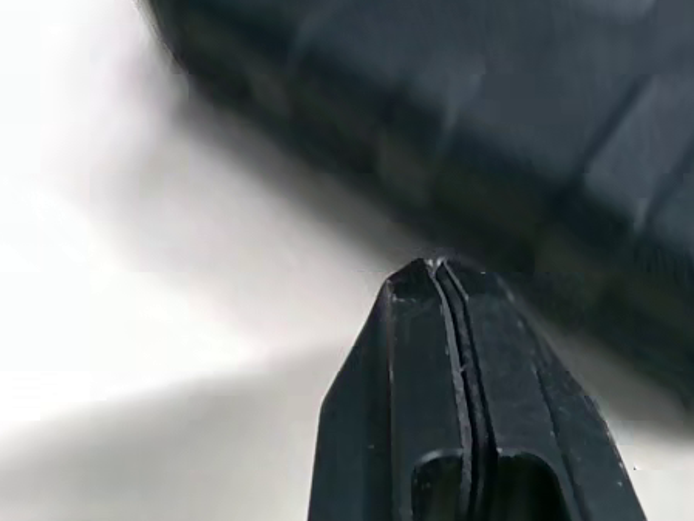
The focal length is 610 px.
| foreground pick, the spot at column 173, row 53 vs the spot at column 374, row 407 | spot at column 374, row 407 |
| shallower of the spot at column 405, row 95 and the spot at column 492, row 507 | spot at column 492, row 507 |
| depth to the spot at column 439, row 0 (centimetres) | 17.5 |
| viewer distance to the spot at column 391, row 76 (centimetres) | 16.6 |
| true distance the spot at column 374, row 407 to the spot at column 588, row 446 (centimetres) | 2.2 |
